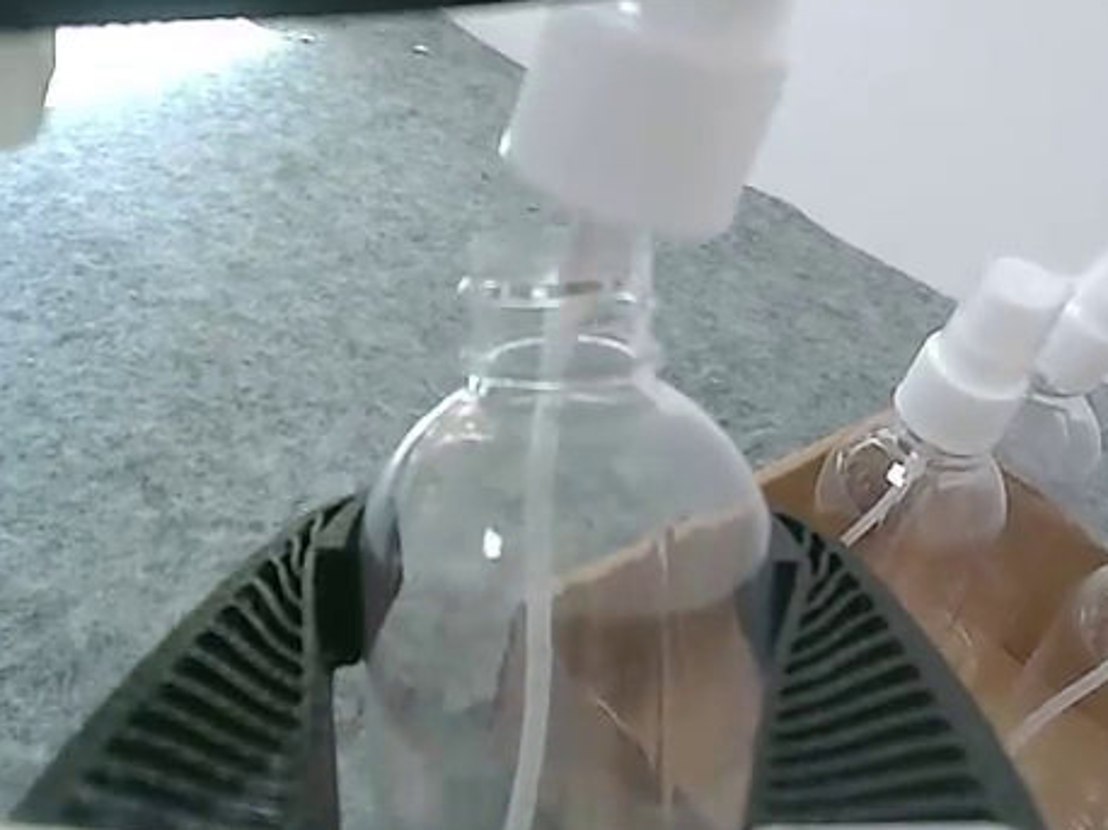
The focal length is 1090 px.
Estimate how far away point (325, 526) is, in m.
0.121
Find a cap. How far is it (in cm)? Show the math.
Location: (959, 395)
Edge pixels: (930, 444), (1035, 264)
Apparent span = sqrt((1035 - 930)**2 + (444 - 264)**2) = 208 px
Physical span ~ 4.4 cm
Depth = focal length * physical span / apparent span = 1090 * 4.4 / 208 = 23.1 cm
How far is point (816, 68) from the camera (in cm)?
52.6
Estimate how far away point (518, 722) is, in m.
0.115
